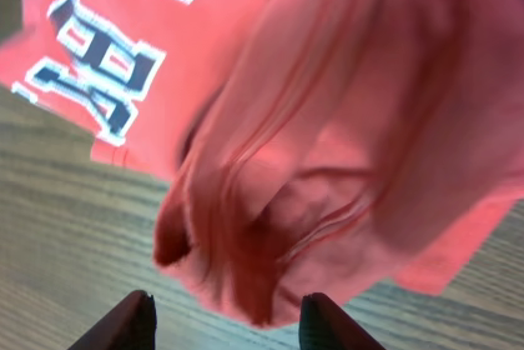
The cloth at column 322, row 190 left of the gripper?
No
How far does the hand have to reach forward to get level with the cloth at column 322, row 190?
6.4 centimetres
